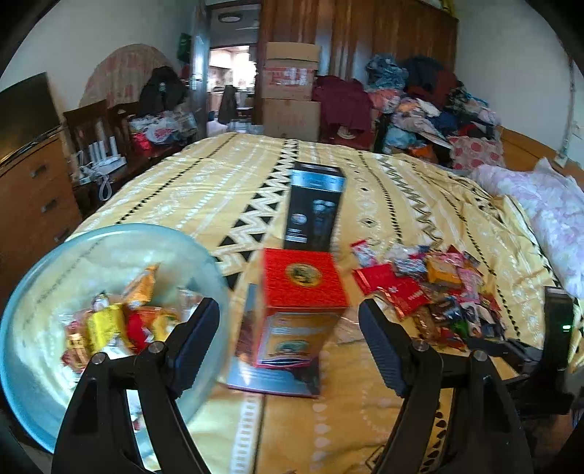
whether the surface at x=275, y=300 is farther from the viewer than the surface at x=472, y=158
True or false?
false
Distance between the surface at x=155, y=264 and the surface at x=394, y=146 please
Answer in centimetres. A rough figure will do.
181 centimetres
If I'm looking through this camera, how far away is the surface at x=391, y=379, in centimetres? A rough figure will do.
7 centimetres
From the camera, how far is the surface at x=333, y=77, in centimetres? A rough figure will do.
157 centimetres
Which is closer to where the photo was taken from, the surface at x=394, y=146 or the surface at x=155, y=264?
the surface at x=155, y=264
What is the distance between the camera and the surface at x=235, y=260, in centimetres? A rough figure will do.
42 centimetres
